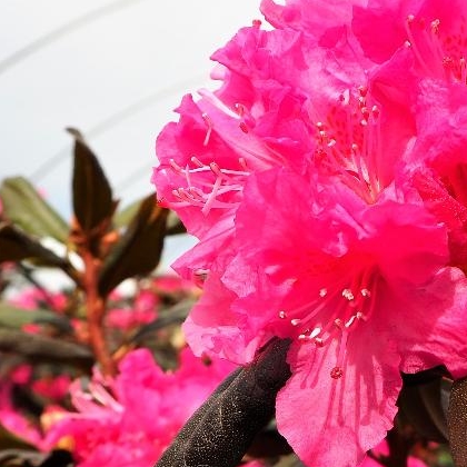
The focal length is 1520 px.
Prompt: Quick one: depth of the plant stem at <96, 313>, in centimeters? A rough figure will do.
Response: 48cm

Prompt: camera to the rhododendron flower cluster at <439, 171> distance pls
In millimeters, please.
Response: 264mm

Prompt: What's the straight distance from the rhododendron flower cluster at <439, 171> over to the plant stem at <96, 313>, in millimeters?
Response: 249mm

